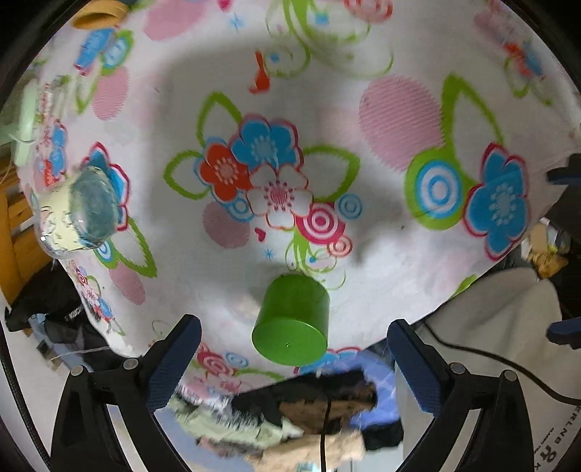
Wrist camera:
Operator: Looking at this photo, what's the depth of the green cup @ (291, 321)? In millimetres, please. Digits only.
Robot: 125
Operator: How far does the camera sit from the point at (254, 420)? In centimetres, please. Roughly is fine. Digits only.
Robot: 80
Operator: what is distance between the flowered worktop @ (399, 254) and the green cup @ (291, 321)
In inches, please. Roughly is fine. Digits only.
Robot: 3
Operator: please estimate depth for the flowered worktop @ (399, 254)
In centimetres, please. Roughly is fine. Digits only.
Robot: 14
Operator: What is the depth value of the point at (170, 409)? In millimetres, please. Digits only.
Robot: 851
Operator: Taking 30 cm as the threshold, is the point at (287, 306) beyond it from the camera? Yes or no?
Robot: no
